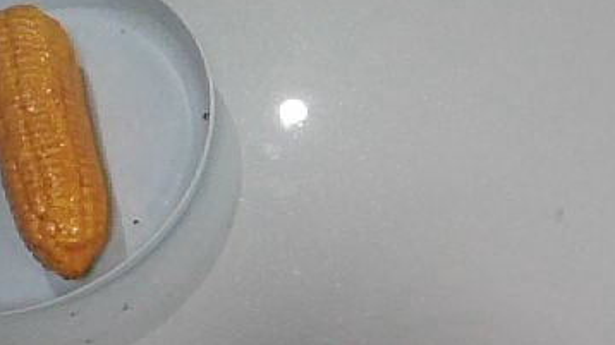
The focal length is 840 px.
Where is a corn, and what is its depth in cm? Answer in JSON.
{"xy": [26, 72], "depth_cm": 37.5}
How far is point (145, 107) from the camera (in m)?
0.416
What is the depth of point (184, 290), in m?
0.381
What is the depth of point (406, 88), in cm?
41.0
